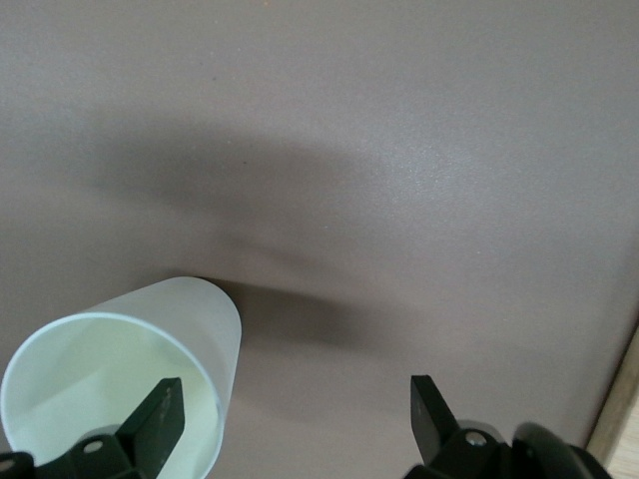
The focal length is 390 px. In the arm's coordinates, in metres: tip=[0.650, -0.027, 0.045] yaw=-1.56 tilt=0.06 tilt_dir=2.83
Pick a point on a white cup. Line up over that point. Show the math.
White cup: pixel (83, 371)
Spot straight below the gripper: (302, 338)
Gap right in the picture: about -0.090 m
Gap up in the picture: about 0.005 m (measured parallel to the ground, though from here the point appears below the landing spot)
Picture right, in the arm's axes = (cos(yaw), sin(yaw)) = (cos(-1.56), sin(-1.56)) = (0.011, -1.000)
Picture up, in the arm's axes = (-sin(yaw), cos(yaw)) = (1.000, 0.011)
Move = gap right * picture right + gap up * picture up = -0.090 * (0.011, -1.000) + 0.005 * (1.000, 0.011) = (0.004, 0.090) m
Goal = tip + move = (0.650, -0.027) + (0.004, 0.090) = (0.654, 0.063) m
Distance to move = sqrt(0.004^2 + 0.090^2) = 0.090 m
Lined up to begin with (within 0.02 m)? 0.090 >= 0.02, so no
